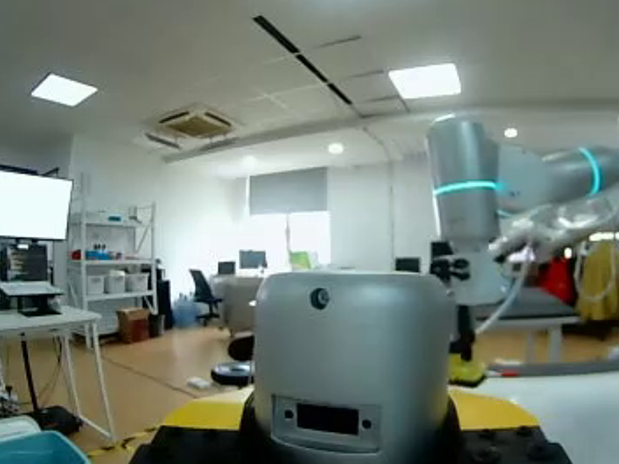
Q1. Say which is more distant from the camera: point x=449, y=6 or the probe @ x=352, y=398. Use a full sentence.
A1. Of point x=449, y=6 and the probe @ x=352, y=398, the one farther from the camera is point x=449, y=6.

Q2. Which sits further from the lens, point x=276, y=155 or point x=537, y=106? Use a full sentence.
A2. Depth comparison of point x=537, y=106 and point x=276, y=155: the farther is point x=276, y=155.

Q3. Estimate the true distance between the probe @ x=352, y=398 and point x=449, y=6. Use a full sentence.
A3. As the crow flies, the probe @ x=352, y=398 to point x=449, y=6 is 2.65 m.

Q4. What's the z-distance of point x=482, y=27 from the camera? Use a full sentence.
A4. The distance between the lens and point x=482, y=27 is 2.21 m.

